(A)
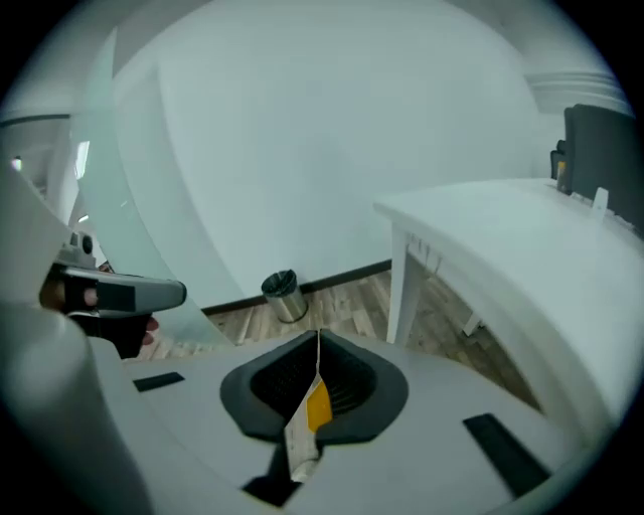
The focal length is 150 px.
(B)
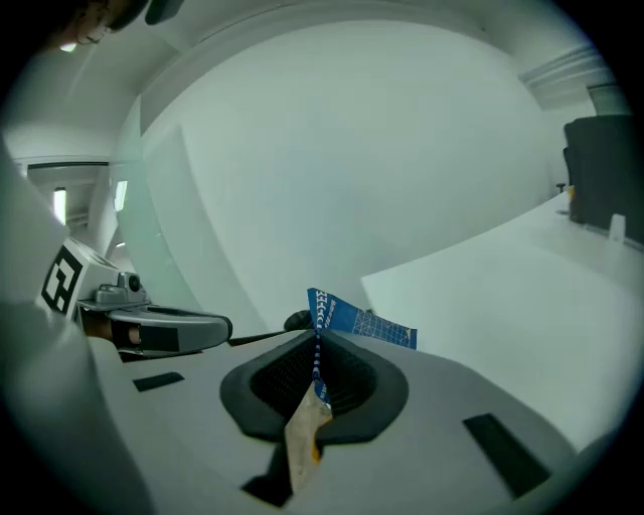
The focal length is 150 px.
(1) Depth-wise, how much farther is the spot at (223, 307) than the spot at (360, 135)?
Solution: Relative to the spot at (360, 135), the spot at (223, 307) is further back by 44.5 cm.
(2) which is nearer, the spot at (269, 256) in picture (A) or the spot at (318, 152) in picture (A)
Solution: The nearer to the camera, of the spot at (269, 256) in picture (A) and the spot at (318, 152) in picture (A), is the spot at (318, 152) in picture (A).
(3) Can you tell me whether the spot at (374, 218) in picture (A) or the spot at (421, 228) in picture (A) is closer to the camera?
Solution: Comparing the spot at (374, 218) in picture (A) and the spot at (421, 228) in picture (A), the smaller distance from the camera belongs to the spot at (421, 228) in picture (A).
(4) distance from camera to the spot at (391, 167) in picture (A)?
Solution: The spot at (391, 167) in picture (A) appears at a camera distance of 85.8 cm.
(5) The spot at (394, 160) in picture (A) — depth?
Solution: The spot at (394, 160) in picture (A) lies at roughly 83.7 cm from the camera.
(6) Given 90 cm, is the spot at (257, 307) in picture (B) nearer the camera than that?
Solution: No.
